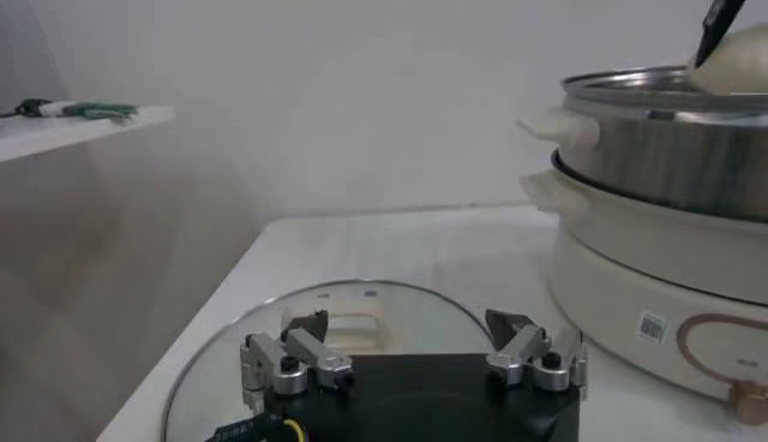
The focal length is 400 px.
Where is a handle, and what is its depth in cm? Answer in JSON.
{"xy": [561, 126], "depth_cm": 30.4}
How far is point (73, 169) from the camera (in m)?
0.69
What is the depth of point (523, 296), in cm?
43.3
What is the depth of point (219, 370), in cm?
35.6
